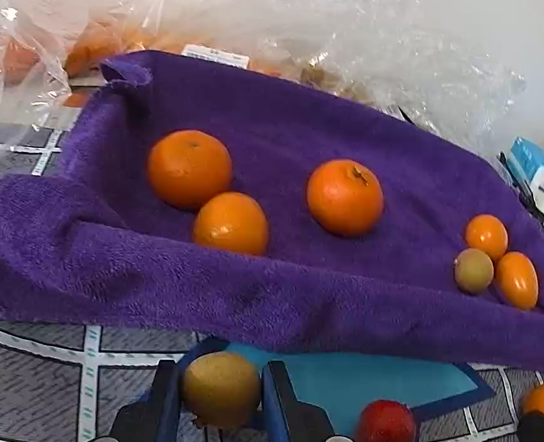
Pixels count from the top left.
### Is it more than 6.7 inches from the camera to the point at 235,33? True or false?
True.

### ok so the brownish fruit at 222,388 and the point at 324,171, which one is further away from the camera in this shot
The point at 324,171.

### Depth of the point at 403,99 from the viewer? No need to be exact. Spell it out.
Fourteen inches.

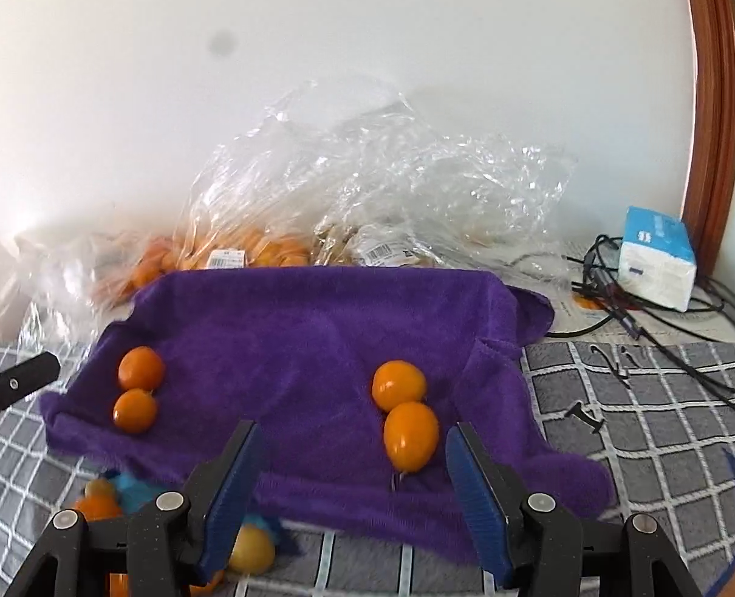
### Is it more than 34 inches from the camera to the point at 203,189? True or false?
False.

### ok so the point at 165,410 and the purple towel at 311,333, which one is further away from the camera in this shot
The purple towel at 311,333.

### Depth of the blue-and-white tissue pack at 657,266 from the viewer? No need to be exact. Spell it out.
Twelve inches.

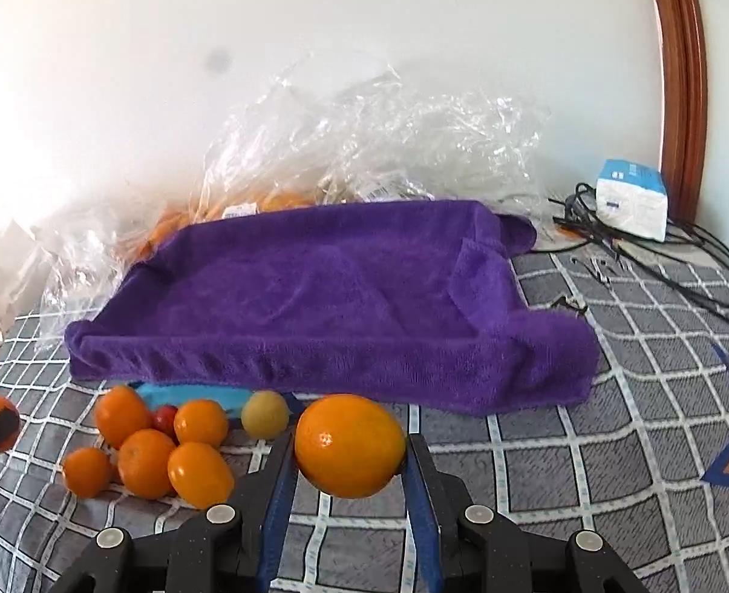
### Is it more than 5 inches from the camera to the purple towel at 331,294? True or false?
True.

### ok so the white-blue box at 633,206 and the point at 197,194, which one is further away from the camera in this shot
The point at 197,194.

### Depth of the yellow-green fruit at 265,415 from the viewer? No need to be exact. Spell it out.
Seven inches.

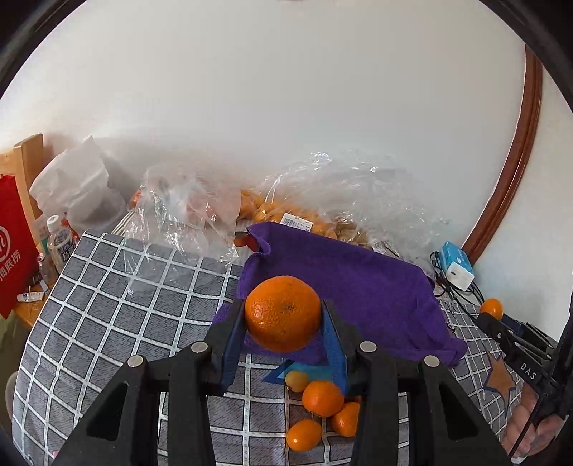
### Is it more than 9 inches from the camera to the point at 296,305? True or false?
False.

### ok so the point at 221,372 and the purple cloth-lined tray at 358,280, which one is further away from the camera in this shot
The purple cloth-lined tray at 358,280.

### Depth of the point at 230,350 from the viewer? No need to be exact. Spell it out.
Three inches.

